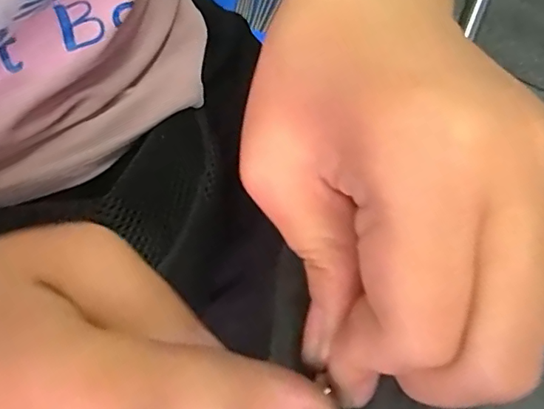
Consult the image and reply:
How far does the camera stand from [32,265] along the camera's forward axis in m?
0.15

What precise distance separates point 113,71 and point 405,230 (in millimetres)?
218

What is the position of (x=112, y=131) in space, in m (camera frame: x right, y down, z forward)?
(-0.084, -0.041, 0.284)

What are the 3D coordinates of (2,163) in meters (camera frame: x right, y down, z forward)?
(-0.128, -0.022, 0.263)

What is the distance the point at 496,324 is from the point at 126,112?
0.769ft

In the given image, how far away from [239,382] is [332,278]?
31 mm

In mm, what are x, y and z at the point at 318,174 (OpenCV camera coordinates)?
(12, -8, 125)

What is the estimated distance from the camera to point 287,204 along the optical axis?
12.9 cm

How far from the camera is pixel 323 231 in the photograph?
0.13 metres

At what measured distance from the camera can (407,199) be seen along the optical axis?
9.2 centimetres

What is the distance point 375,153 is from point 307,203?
1.41 inches

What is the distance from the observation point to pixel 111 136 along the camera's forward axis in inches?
11.18

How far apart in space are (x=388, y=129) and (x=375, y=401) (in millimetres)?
74

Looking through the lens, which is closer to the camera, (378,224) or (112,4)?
(378,224)

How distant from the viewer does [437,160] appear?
9.0cm

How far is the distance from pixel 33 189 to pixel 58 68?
0.07 meters

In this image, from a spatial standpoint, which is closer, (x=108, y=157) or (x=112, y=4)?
(x=112, y=4)

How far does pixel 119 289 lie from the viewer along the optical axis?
0.15 meters

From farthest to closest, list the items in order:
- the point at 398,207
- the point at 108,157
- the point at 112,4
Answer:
the point at 108,157, the point at 112,4, the point at 398,207

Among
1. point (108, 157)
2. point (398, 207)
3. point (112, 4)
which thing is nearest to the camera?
point (398, 207)

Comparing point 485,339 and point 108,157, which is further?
point 108,157

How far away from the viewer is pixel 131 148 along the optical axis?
0.29m

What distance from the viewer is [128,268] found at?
0.507ft
